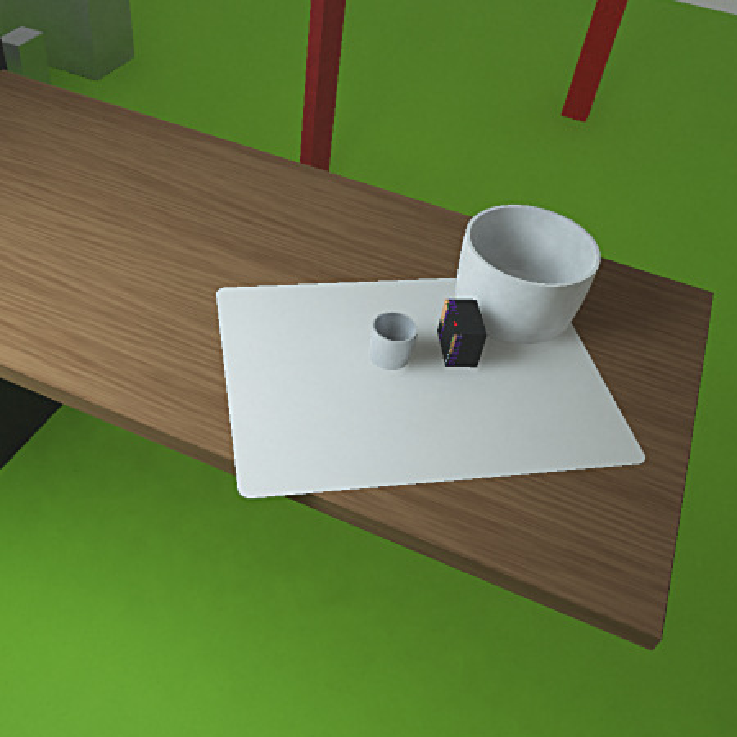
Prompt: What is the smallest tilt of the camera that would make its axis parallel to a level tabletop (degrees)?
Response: 44°

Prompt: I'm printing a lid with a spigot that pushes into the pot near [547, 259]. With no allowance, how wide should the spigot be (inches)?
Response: 7 inches

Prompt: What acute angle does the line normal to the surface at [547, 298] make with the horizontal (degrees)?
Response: 1°

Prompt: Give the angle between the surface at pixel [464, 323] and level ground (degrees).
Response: 0°

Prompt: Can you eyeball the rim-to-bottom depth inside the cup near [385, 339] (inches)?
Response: 2 inches

